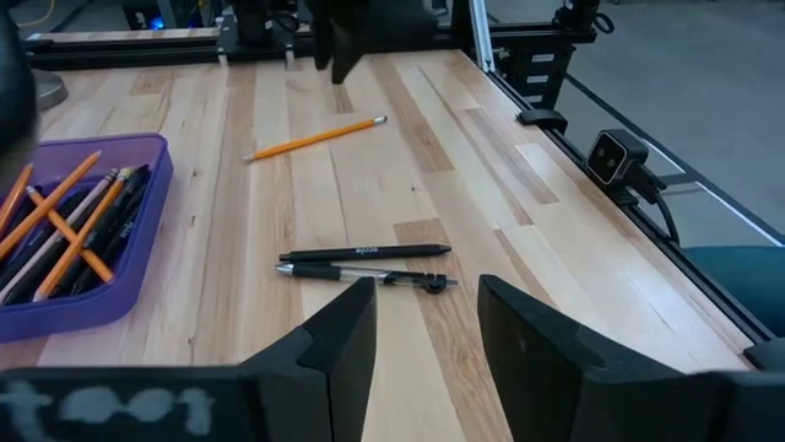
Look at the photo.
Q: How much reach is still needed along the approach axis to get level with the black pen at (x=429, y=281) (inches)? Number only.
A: 7.2
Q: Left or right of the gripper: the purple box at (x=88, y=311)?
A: left
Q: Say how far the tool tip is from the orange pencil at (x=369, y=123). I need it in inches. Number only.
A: 17.0
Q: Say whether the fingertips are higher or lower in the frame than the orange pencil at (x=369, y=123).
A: lower
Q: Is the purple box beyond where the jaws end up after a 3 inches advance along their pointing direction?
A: yes
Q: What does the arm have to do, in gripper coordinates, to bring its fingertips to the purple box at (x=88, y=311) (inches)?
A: 8.6 left, 3.5 down, 5.2 forward
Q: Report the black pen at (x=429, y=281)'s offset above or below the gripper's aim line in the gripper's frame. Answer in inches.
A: 3.7 down
